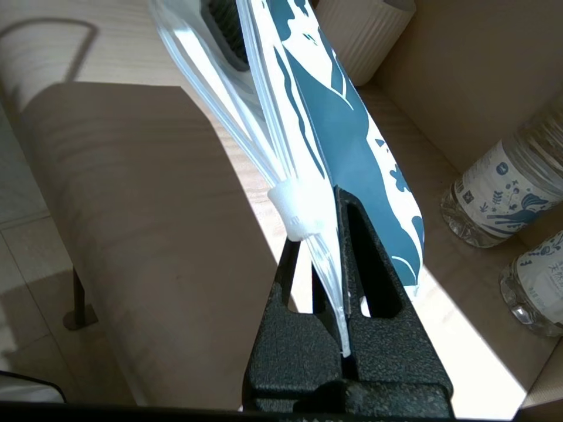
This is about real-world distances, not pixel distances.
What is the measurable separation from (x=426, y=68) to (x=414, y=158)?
10.4cm

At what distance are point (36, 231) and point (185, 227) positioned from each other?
100.1cm

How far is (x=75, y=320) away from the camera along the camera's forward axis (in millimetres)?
927

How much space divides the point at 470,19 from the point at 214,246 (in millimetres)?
332

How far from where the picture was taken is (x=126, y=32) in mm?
339

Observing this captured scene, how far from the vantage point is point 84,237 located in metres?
0.23

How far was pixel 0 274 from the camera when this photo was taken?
928mm

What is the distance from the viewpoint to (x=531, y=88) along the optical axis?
0.34 metres

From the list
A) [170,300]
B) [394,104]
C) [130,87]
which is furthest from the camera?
[394,104]

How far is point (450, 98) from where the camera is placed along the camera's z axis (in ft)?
1.30

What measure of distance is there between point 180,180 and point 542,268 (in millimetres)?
280

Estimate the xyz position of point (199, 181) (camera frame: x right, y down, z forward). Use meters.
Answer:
(-0.057, -0.020, 0.263)

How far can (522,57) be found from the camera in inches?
13.23

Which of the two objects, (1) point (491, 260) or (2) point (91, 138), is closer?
(2) point (91, 138)

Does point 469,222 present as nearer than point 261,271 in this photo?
No

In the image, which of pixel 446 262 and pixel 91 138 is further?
pixel 446 262

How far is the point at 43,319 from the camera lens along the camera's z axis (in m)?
0.90

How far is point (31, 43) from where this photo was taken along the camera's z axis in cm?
28.4

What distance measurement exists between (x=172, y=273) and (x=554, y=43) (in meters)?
0.36

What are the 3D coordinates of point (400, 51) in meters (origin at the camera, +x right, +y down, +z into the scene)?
(0.136, -0.183, 0.425)

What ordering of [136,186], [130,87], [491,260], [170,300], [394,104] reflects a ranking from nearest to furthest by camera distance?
1. [170,300]
2. [136,186]
3. [130,87]
4. [491,260]
5. [394,104]

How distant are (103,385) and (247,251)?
2.670ft

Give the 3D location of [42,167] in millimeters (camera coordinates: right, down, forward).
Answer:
(-157, -29, 250)
